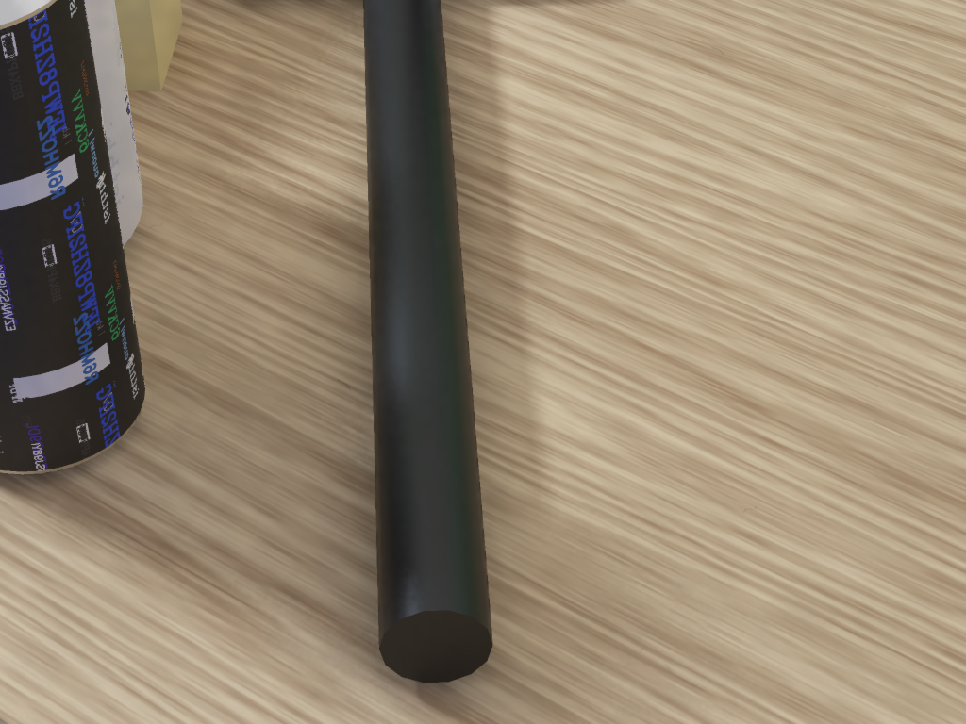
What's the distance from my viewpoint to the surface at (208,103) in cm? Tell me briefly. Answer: Around 60.3 cm.
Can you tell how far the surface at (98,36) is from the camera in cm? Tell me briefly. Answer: Approximately 49.9 cm.
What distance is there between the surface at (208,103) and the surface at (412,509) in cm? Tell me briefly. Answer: Just about 21.1 cm.
